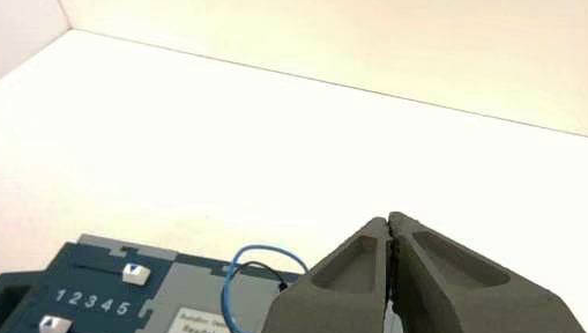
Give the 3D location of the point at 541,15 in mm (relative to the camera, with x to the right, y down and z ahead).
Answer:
(273, -167, 506)

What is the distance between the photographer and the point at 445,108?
65.5 centimetres

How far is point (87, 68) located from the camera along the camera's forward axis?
84.1 centimetres

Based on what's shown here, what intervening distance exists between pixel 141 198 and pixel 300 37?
301 mm

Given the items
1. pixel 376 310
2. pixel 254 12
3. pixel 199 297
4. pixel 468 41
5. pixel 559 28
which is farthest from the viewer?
pixel 254 12

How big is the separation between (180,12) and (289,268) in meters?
0.459

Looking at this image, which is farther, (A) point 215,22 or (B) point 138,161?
(A) point 215,22

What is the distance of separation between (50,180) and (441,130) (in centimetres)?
50.7

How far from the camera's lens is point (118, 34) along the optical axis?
0.883 meters

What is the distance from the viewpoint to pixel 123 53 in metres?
0.857

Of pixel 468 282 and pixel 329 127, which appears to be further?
pixel 329 127

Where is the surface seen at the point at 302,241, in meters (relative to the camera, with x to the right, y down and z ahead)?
(0.011, 0.081, 0.543)

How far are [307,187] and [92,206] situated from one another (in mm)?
259

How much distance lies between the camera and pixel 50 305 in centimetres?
43.6

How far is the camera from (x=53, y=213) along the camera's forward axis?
62.7 cm

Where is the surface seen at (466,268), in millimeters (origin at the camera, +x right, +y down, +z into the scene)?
(34, 20, 95)

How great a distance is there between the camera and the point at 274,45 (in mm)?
728

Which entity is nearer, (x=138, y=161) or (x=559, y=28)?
(x=559, y=28)

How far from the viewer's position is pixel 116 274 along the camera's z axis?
44.7 cm

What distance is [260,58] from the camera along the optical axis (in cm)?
76.0

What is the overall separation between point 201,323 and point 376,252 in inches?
12.99

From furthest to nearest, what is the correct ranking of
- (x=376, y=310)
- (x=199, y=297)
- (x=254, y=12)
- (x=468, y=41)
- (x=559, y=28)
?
1. (x=254, y=12)
2. (x=468, y=41)
3. (x=559, y=28)
4. (x=199, y=297)
5. (x=376, y=310)

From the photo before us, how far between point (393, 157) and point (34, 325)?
1.316 feet
